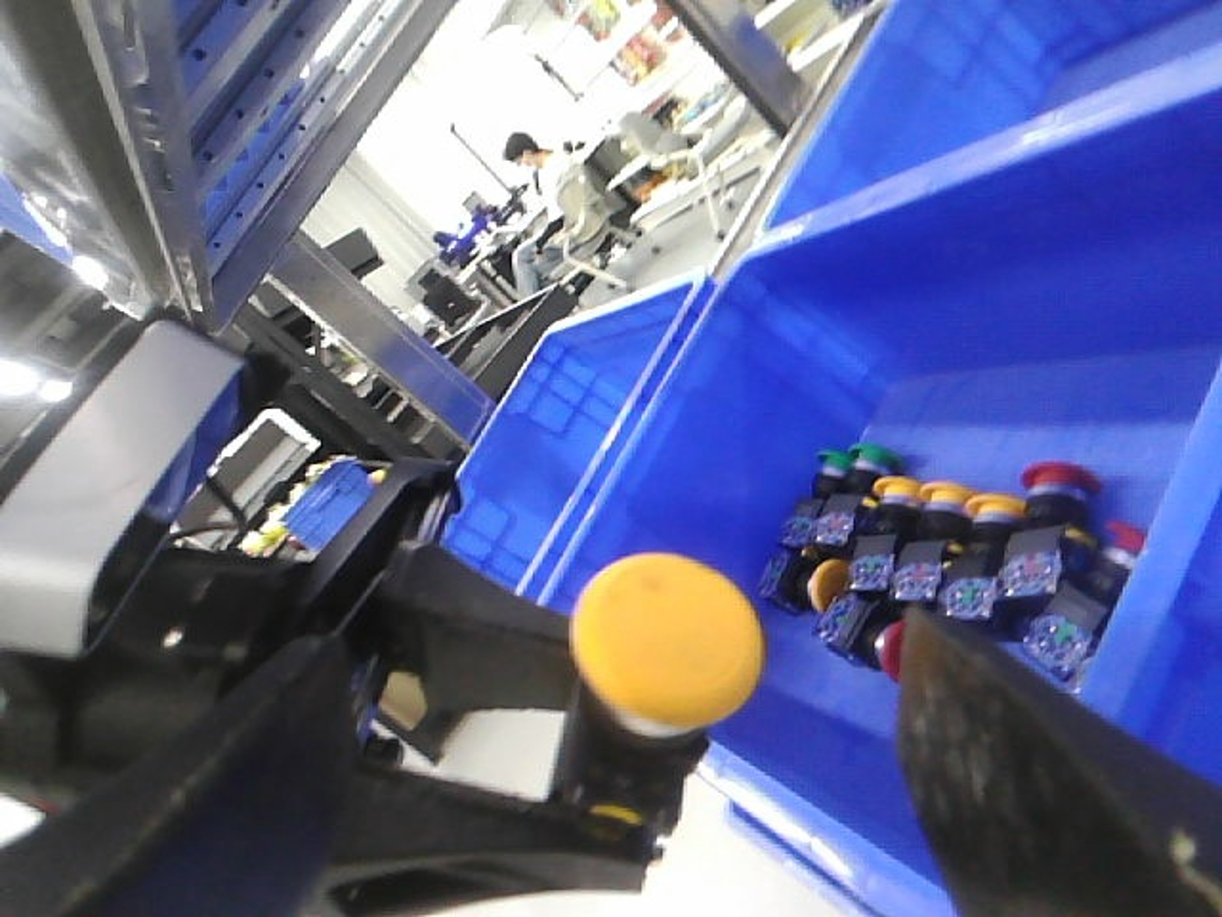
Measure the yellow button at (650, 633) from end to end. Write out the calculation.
True size: about 3.7 cm
Edge pixels: (577, 609), (760, 670)
Size in pixels = sqrt((760 - 577)^2 + (670 - 609)^2) = 193 px
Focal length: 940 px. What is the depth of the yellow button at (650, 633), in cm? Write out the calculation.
Depth = focal length * true size / size in pixels = 940 * 3.7 / 193 = 18.0 cm
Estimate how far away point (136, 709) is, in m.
0.20
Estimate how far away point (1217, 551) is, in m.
0.26
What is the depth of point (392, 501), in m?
0.27
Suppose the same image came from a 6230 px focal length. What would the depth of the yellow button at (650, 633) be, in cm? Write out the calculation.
Depth = focal length * true size / size in pixels = 6230 * 3.7 / 193 = 119.4 cm
